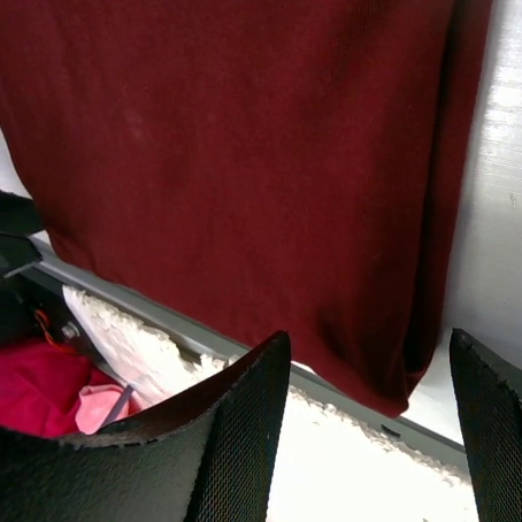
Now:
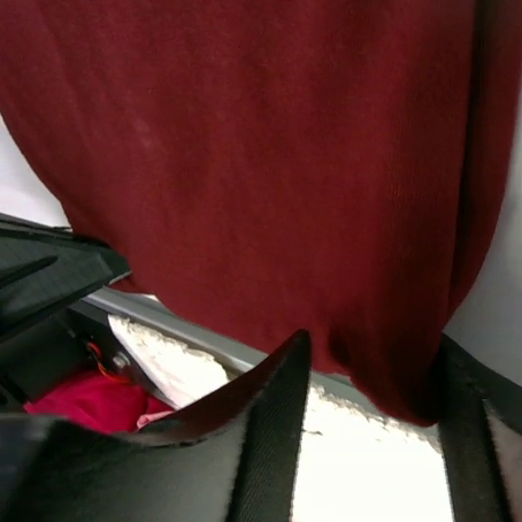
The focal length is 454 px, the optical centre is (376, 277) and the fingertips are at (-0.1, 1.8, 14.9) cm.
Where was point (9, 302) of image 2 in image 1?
out of view
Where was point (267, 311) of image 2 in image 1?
[237, 299]
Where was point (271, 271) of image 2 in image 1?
[243, 264]
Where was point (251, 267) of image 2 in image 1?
[222, 260]
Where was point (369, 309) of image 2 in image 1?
[347, 307]
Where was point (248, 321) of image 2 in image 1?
[218, 307]
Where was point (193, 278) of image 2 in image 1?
[166, 263]
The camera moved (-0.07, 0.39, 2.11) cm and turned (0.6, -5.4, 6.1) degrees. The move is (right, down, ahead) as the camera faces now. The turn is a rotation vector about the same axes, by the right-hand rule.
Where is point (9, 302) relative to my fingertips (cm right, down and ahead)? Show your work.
In image 1: out of view, so can't triangulate
Depth by eye ≈ 21.4 cm
Right of the camera ≈ -17.6 cm
Down from the camera ≈ 1.2 cm
From the fingertips = (right, down, depth) - fingertips = (-17.6, 1.2, 21.4) - (-0.1, 1.8, 14.9) = (-17.5, -0.6, 6.5) cm
Between the fingers? no
